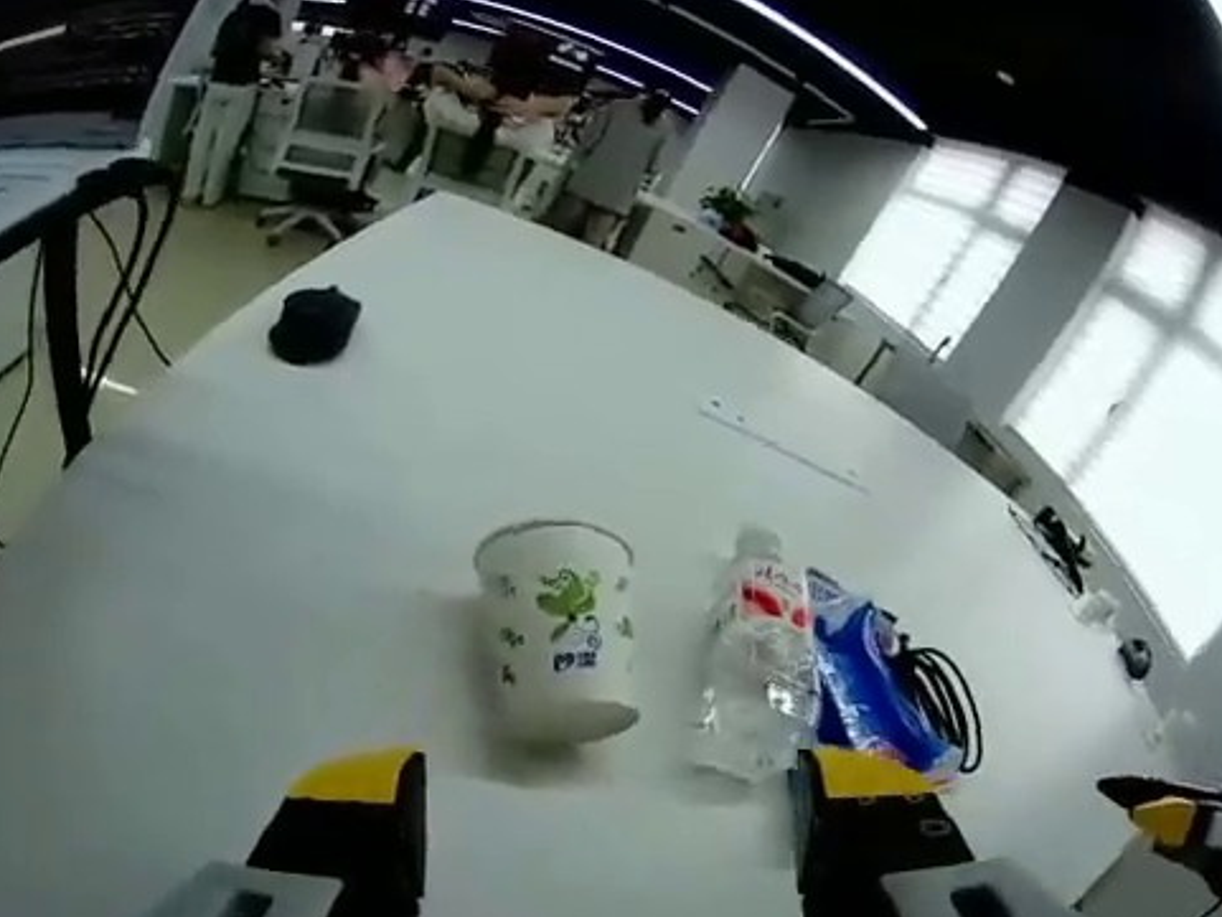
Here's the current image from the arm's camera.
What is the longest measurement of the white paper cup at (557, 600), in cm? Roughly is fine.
9 cm, roughly.
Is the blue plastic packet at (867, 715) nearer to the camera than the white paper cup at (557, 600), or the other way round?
That would be the white paper cup.
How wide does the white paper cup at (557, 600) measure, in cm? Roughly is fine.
Best guess: 6 cm.
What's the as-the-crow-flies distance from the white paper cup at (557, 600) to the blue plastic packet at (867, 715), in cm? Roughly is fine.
Just about 21 cm.
